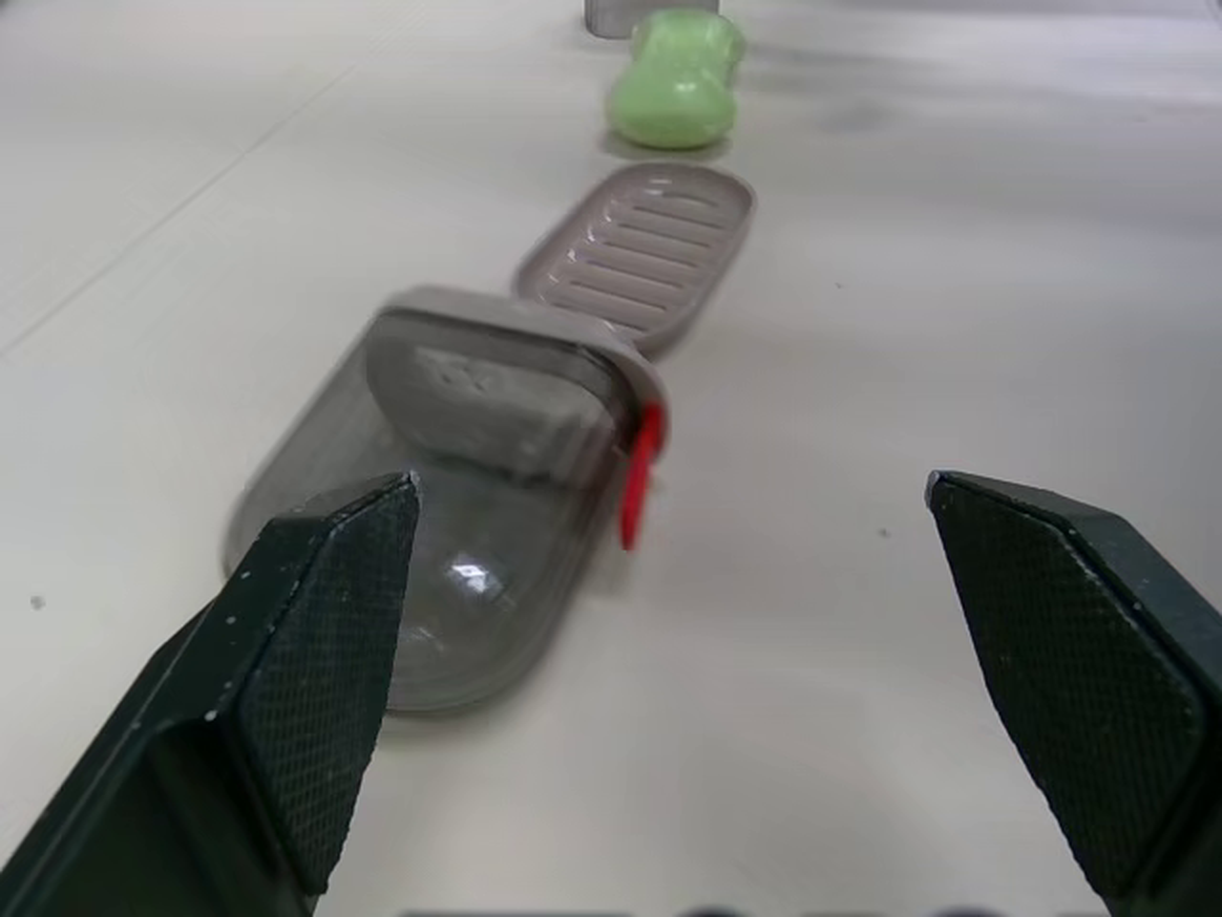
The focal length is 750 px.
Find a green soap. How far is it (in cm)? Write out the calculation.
Position in the image: (673, 100)
Edges: (626, 72), (729, 85)
Apparent size = √((729 - 626)² + (85 - 72)²) = 104 px
Actual size ≈ 4.3 cm
Distance from the camera = focal length × actual size / apparent size = 750 × 4.3 / 104 = 31.0 cm
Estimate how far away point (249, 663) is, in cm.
6.0
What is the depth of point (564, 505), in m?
0.167
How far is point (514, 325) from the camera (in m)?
0.164
